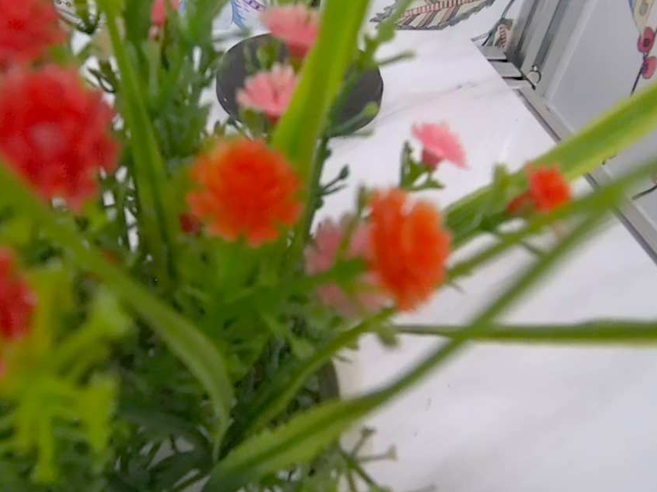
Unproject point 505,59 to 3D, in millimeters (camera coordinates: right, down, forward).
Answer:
(148, -148, 490)

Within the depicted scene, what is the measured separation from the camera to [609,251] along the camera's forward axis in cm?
28.6

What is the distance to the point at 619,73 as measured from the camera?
42.8 cm

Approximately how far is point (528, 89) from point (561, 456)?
0.317m

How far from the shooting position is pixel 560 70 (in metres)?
0.485

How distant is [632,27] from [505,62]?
91mm

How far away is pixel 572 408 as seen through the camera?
0.217 meters

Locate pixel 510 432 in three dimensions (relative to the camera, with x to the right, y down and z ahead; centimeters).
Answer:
(6.6, 6.6, 20.4)

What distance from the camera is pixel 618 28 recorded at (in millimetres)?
428

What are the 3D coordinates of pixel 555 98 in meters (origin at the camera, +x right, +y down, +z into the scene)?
(0.191, -0.117, 0.493)

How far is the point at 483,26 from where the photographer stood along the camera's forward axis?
0.490m

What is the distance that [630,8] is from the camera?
0.419 metres

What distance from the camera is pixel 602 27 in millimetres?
443

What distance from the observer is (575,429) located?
0.210 meters
